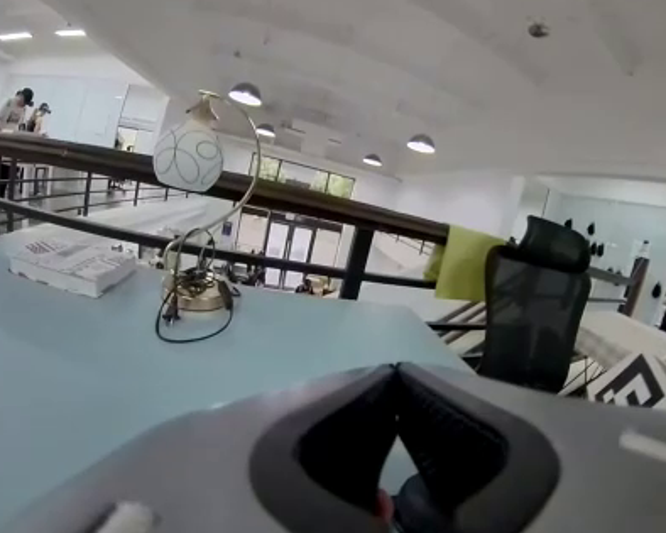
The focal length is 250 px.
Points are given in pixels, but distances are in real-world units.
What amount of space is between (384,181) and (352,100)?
251.8 centimetres

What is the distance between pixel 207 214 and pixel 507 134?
20.313ft

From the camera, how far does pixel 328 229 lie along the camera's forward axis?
24.336ft

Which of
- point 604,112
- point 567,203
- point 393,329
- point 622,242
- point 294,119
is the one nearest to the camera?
point 393,329

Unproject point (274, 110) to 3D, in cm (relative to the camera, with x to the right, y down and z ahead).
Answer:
(-153.9, -369.2, 557.5)

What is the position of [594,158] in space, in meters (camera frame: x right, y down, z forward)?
(3.064, -1.260, 1.881)

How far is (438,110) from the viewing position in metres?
4.118

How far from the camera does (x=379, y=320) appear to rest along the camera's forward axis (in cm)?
61.9

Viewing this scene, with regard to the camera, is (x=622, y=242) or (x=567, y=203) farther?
(x=567, y=203)

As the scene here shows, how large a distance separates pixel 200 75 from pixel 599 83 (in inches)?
270.00

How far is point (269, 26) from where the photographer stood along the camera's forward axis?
293.3 centimetres

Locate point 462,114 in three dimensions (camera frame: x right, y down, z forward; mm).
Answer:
(2400, -2946, 3959)

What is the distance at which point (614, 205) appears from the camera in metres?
2.750

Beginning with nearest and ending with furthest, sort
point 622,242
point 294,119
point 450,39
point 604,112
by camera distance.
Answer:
1. point 604,112
2. point 450,39
3. point 622,242
4. point 294,119

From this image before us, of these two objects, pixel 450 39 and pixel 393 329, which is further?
pixel 450 39

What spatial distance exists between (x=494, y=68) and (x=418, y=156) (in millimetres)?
3128

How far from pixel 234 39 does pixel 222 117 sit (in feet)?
7.417

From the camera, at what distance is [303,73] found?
13.214 ft

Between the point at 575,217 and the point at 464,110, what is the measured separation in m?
3.120

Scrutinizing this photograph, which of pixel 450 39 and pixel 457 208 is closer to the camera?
pixel 450 39

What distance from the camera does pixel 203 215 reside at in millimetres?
5464

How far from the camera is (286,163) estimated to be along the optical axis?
21.789ft

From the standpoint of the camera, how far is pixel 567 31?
4.391 feet
